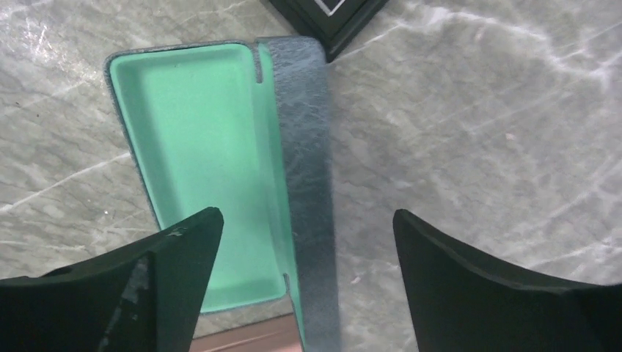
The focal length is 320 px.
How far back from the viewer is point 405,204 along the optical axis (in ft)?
0.745

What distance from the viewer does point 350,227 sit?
224 mm

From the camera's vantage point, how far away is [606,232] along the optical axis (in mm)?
293

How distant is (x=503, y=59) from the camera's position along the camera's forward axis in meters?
0.199

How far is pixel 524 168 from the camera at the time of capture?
0.785 feet

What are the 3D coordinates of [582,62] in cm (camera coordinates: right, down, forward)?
(17.9, -7.5, 21.3)

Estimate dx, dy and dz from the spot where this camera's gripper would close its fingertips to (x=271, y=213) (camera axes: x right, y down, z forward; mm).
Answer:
(-23, 6, 54)

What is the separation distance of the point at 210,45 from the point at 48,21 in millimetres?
70

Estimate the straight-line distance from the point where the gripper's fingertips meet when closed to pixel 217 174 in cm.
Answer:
6.6

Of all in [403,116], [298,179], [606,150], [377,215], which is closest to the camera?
[298,179]

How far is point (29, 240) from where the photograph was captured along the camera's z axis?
6.99 inches

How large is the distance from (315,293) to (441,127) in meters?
0.139

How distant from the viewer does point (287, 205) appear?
112 millimetres

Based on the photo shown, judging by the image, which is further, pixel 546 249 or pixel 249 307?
pixel 546 249

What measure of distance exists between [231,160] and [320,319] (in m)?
0.099

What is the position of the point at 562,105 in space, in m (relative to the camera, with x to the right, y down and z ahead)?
(0.175, -0.049, 0.224)

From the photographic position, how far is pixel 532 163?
23.9 cm

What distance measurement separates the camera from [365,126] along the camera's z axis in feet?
0.644

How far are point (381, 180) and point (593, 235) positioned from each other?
9.12 inches

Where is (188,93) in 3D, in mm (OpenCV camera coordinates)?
(-66, -42, 163)

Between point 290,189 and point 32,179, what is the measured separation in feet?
0.498

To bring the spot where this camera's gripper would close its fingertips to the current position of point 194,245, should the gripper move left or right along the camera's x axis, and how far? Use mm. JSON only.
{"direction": "left", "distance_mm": 40}

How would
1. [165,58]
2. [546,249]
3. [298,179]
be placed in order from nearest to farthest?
[298,179], [165,58], [546,249]

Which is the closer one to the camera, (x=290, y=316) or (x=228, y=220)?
(x=228, y=220)

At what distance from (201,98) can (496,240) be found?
0.824 ft

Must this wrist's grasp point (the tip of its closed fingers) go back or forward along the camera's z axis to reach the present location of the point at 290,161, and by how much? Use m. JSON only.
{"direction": "back", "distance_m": 0.045}

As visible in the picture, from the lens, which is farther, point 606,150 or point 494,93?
point 606,150
